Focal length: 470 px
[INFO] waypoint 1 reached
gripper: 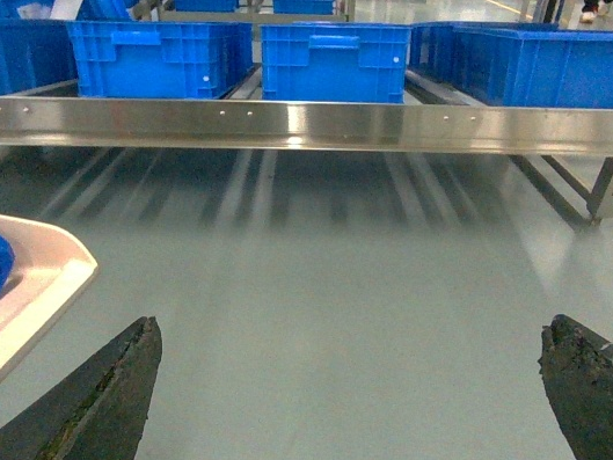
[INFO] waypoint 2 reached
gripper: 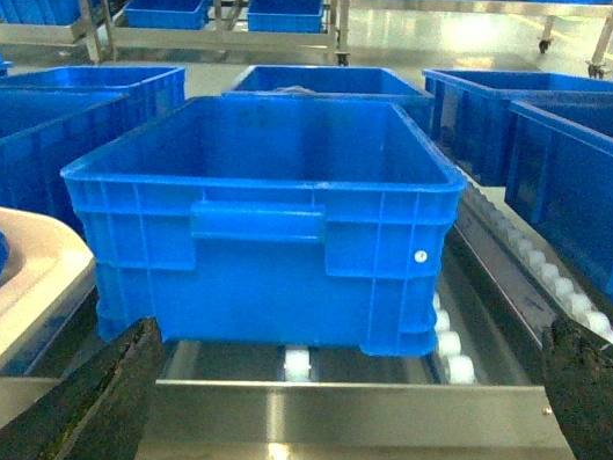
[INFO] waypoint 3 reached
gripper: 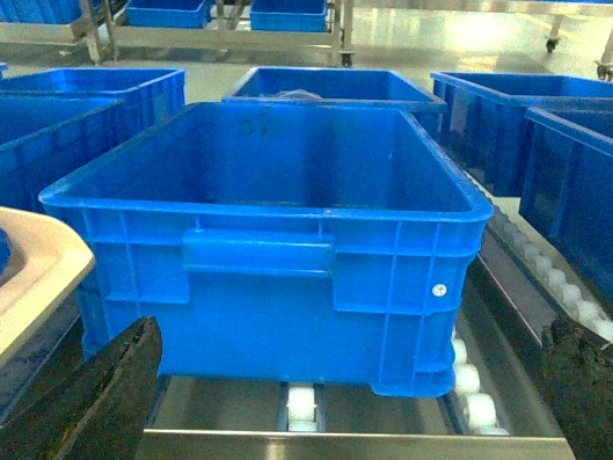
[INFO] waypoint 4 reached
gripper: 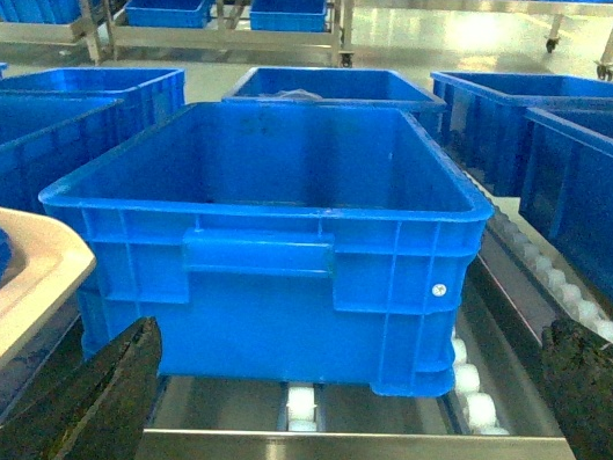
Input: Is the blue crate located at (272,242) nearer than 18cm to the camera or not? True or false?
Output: False
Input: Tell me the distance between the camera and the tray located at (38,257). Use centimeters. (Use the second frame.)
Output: About 31.7cm.
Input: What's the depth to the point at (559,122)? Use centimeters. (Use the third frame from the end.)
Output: I'd estimate 61.2cm.
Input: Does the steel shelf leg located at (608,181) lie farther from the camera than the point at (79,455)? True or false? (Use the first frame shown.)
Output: True
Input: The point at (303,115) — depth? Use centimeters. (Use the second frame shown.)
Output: Approximately 74.6cm.
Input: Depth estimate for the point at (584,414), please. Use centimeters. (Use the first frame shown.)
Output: Looks like 8.4cm.
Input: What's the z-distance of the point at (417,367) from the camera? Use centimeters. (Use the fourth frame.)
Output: Somewhere near 36.2cm.
